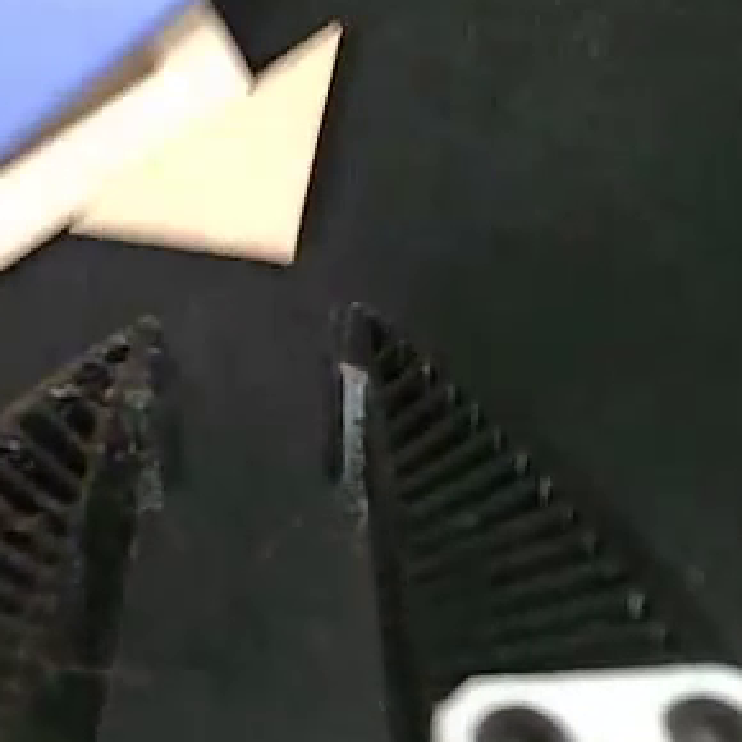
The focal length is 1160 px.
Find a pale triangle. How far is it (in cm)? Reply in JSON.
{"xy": [231, 170], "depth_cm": 18.0}
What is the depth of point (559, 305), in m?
0.204
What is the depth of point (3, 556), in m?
0.094
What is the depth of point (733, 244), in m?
0.206
